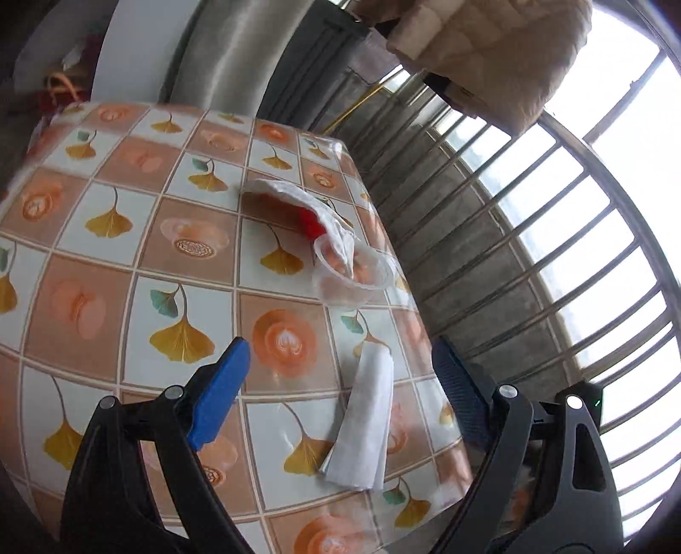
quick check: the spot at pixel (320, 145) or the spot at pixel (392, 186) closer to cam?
spot at pixel (320, 145)
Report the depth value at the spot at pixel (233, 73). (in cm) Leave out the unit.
55.4
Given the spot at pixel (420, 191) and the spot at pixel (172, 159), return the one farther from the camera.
spot at pixel (420, 191)
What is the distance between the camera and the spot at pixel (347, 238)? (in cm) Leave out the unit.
28.1
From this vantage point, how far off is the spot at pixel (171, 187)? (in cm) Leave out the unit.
24.0
